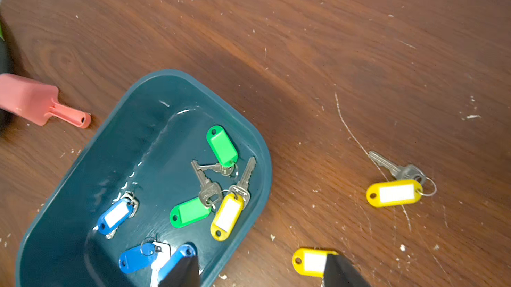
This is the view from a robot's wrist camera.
How far is the green-tagged key at <221, 145> in front of your fingers, counting only the direction they point in centimetres? No need to be exact.
17

Fingertips to the yellow-tagged key at <395, 193>: how far in centimetres? No need to be exact.
18

From the jaws, how far left or right is the yellow tag at <231, 209> in centimetres? No need to be exact. Use signs: + is right.
-3

Give the along-axis distance from the fingertip plane to the yellow tag at <231, 209>. Answer in centimetres. No need to be exact.
13

what sideways move puts the gripper in line with the green-tagged key at <221, 145> in centimetres? No need to be exact. Use signs: + is right.
-4

